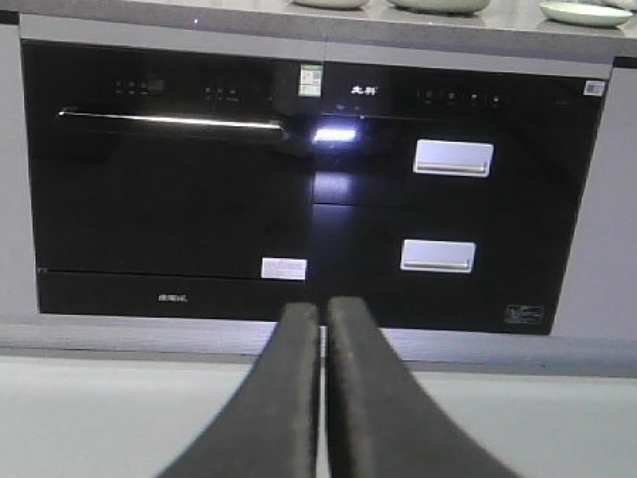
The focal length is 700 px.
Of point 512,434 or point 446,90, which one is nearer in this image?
point 446,90

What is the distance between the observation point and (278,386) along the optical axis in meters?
0.090

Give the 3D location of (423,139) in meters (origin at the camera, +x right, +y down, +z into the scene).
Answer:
(0.221, -0.208, 1.467)

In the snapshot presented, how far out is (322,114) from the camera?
1.431 meters

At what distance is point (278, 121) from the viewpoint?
1432 mm

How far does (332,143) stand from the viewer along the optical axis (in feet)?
4.794

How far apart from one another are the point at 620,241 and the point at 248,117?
2.873 ft

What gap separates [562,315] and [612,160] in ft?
1.286

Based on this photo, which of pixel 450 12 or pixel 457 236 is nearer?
pixel 450 12

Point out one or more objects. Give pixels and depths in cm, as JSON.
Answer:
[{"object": "pale green plate", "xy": [585, 12], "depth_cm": 155.4}]

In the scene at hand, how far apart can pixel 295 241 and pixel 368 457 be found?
4.876 ft

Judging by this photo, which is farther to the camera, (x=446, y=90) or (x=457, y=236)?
(x=457, y=236)

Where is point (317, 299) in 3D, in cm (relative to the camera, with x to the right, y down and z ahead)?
(-0.3, 13.9, 163.2)

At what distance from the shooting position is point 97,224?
1.508 meters

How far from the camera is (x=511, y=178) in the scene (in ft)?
4.976

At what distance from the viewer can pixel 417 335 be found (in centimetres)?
169.2

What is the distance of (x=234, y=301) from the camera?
1.620 meters

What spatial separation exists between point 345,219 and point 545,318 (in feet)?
1.786
